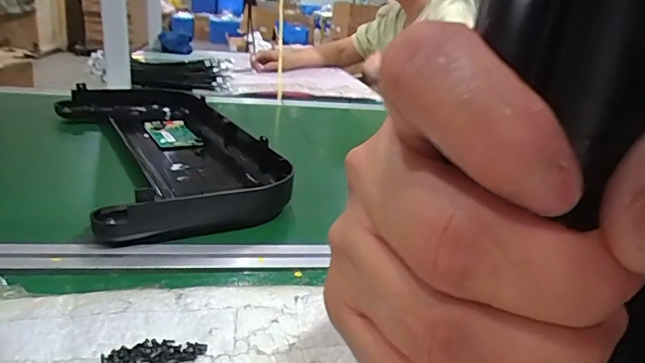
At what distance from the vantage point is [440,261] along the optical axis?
3.68 inches

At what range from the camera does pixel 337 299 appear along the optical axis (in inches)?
5.20

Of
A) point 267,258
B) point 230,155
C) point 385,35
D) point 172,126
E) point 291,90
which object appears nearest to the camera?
point 267,258

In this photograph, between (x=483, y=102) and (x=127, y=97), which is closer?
(x=483, y=102)

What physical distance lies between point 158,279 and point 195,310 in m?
0.064

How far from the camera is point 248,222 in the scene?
19.48 inches

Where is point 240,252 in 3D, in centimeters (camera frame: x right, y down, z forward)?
(-7.2, 6.3, 44.6)

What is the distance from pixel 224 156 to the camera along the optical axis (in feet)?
2.272

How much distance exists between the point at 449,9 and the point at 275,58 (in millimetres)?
466

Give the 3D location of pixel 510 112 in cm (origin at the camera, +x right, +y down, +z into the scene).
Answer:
(3.2, -1.2, 8.6)

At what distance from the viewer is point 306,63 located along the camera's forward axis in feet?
4.795

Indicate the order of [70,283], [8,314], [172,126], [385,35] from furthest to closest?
[385,35]
[172,126]
[70,283]
[8,314]

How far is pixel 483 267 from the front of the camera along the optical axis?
9.2cm

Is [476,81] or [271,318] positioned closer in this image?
[476,81]

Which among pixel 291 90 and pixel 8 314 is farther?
pixel 291 90

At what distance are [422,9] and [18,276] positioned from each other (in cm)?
126.1

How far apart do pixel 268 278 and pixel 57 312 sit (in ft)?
0.503

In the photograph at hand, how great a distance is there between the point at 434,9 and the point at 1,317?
1171 mm

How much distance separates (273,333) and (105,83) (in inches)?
34.83

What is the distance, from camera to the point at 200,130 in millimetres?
767

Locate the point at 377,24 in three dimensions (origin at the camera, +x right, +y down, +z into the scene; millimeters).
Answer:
(165, -475, 1526)

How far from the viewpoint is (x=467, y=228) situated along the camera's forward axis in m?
0.093

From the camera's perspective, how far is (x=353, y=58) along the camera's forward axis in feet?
5.224
